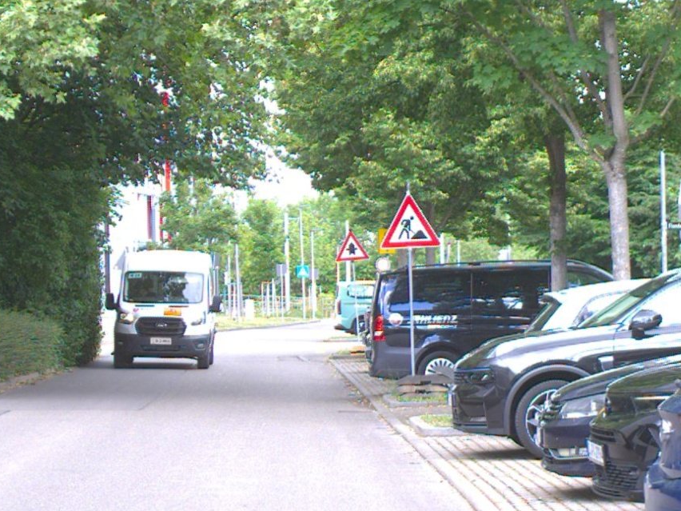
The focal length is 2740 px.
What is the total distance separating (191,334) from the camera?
186ft

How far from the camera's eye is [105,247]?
2225 inches

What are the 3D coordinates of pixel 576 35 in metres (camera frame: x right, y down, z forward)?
(2.88, -2.67, 33.57)

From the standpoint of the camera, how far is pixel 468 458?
25.4 meters

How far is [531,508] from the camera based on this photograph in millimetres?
19557

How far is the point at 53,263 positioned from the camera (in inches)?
1987

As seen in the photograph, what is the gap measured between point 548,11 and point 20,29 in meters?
6.82

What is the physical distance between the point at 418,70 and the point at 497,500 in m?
14.7

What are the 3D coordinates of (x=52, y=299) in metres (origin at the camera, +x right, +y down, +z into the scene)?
(-5.70, 0.86, 54.17)

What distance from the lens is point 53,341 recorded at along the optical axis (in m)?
48.5

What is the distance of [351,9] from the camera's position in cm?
3568

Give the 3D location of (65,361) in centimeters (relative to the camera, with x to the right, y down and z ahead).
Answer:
(-509, 196, 5066)

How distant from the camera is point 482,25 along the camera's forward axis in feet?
98.6

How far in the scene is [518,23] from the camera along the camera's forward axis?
1175 inches
